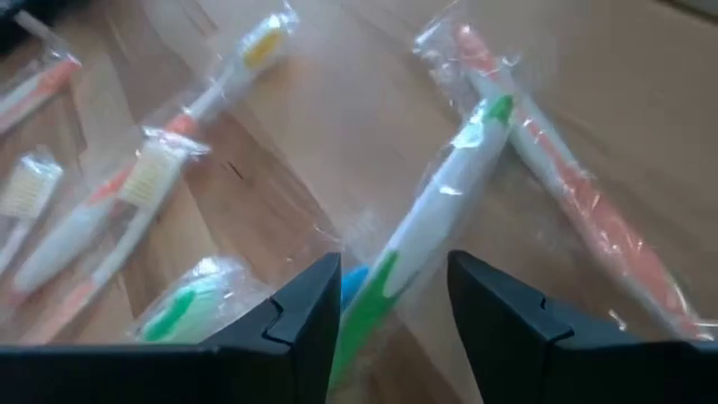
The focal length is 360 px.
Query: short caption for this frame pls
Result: Gripper over wrapped toothbrushes on wood
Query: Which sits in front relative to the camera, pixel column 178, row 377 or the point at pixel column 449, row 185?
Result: The closer one is pixel column 178, row 377.
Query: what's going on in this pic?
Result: A black two-jaw gripper is over a wooden surface scattered with toothbrushes in clear plastic wrappers, mostly orange-and-white with some green.
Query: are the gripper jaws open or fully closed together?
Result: The jaws are open, with a gap between them.
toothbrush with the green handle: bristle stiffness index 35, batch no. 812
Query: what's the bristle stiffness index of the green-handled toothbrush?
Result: 35
